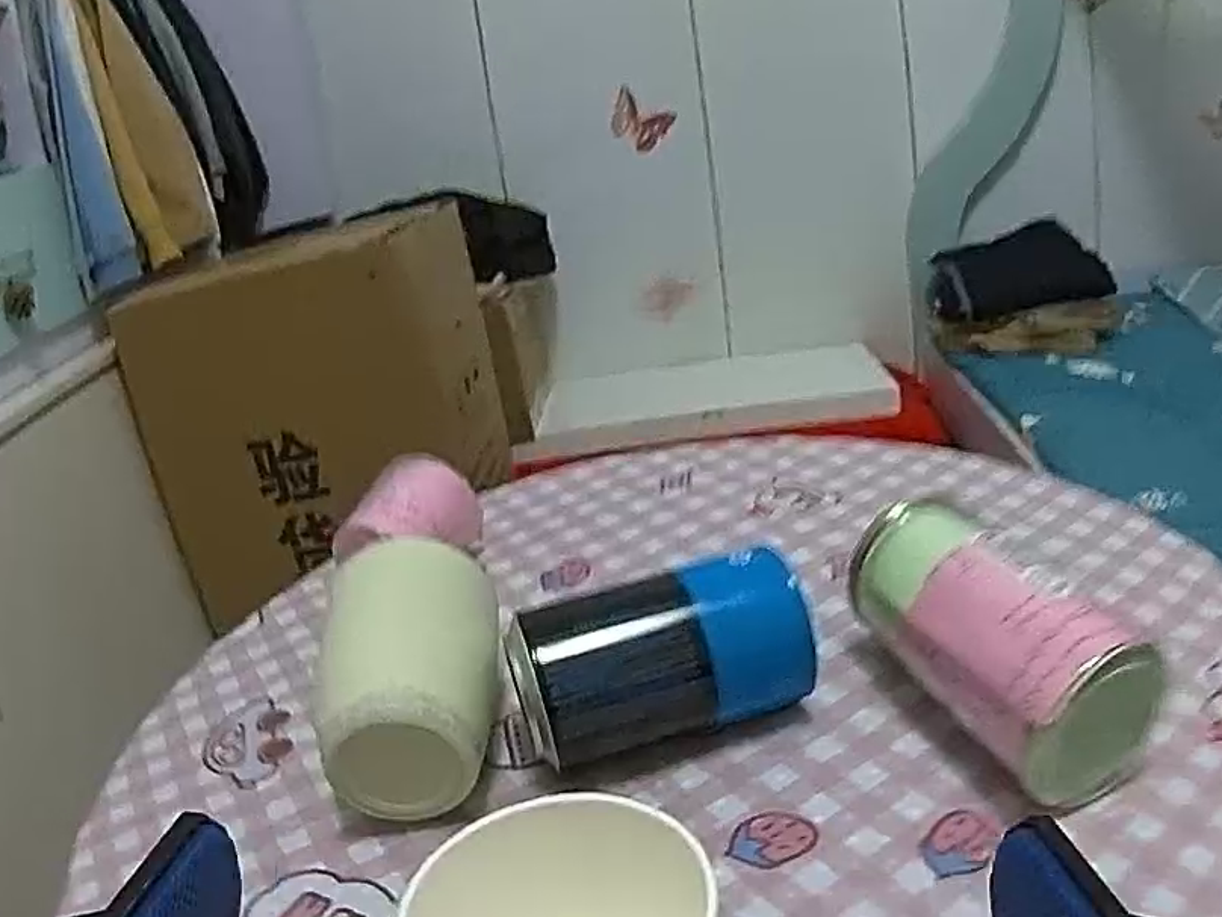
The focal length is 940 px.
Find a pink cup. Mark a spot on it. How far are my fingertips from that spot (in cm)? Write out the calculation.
Where the fingertips would meet: at (612, 820), depth ≈ 12.9 cm
Pink cup: at (413, 506), depth ≈ 50.4 cm
Forward = object depth − fingertip depth = 50.4 − 12.9 = 37.5 cm
Right of the fingertips ≈ -10.6 cm
Down from the fingertips ≈ -6.7 cm
Straight-line distance = √(forward² + right² + down²) = √(37.5² + (-10.6)² + (-6.7)²) = 39.5 cm
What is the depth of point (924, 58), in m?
1.510
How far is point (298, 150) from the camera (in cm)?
159.0
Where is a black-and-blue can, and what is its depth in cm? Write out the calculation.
Pixel: (663, 654)
Edge pixels: (520, 701), (810, 615)
Apparent size = √((810 − 520)² + (701 − 615)²) = 302 px
Real size ≈ 11.3 cm
Depth = focal length × real size / apparent size = 940 × 11.3 / 302 = 35.2 cm
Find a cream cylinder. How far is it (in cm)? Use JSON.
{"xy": [406, 692], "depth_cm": 32.7}
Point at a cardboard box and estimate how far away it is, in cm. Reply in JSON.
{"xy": [307, 427], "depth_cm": 116.2}
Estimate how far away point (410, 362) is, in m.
1.120
